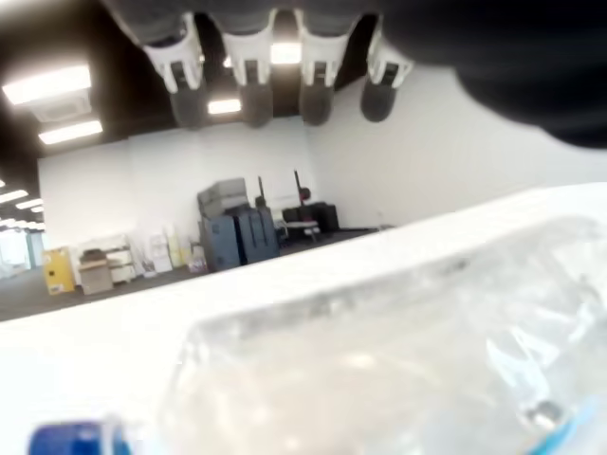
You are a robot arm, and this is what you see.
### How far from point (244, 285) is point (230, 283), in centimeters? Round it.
Looks like 2 centimeters.

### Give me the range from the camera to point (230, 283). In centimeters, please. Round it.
Estimated at 49 centimeters.

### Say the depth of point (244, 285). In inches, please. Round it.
I'd estimate 19 inches.

